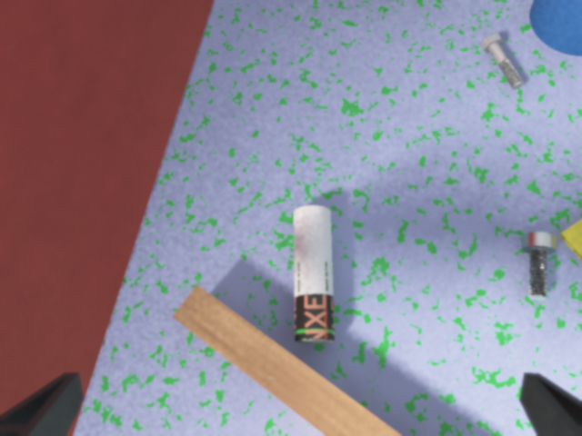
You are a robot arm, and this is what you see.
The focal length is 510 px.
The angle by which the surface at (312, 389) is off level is 0 deg.
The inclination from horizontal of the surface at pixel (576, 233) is 0 deg.
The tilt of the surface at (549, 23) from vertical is 3 deg.
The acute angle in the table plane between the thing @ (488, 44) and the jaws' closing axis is 71 deg.
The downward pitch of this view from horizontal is 69 deg.
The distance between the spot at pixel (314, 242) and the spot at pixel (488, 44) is 117 mm.
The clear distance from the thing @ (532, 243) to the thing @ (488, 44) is 65 mm.
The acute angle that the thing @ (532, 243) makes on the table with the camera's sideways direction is 80 deg.
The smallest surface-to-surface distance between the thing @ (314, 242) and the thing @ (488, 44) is 94 mm.
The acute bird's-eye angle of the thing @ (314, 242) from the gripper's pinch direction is 90 deg.
